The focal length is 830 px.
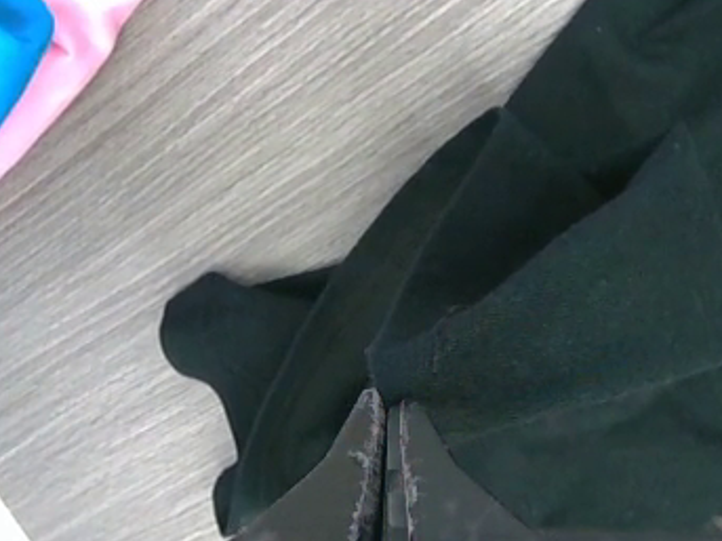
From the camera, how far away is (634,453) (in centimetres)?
32.4

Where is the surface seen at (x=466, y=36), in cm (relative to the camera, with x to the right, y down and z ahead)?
(4.1, -9.0, 32.2)

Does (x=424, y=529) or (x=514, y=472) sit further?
(x=514, y=472)

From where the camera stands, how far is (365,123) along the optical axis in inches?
13.35

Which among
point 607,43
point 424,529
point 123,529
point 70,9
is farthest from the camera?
point 123,529

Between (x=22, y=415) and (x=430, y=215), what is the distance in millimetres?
233

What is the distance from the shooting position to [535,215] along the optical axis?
11.95 inches

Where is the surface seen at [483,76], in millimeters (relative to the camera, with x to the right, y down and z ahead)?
(48, -75, 323)

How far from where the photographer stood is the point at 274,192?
1.166ft

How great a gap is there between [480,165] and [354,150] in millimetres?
57

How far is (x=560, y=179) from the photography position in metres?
0.310

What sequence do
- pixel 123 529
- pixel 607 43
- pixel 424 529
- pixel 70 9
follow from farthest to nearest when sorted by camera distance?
1. pixel 123 529
2. pixel 70 9
3. pixel 607 43
4. pixel 424 529

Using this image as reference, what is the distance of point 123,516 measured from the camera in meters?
0.412

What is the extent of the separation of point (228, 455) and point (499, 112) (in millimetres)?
200

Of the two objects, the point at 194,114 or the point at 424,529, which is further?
the point at 194,114

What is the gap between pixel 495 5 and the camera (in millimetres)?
316

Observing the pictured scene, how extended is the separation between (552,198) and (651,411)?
0.094 meters

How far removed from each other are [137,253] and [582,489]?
22.0 cm

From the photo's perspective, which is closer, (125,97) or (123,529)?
(125,97)

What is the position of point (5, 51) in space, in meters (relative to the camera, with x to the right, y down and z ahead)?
(-0.112, -0.069, 0.271)

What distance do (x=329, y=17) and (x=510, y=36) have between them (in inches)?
2.85

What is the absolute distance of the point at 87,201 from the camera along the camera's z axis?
0.380m

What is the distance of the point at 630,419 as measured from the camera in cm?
32.3
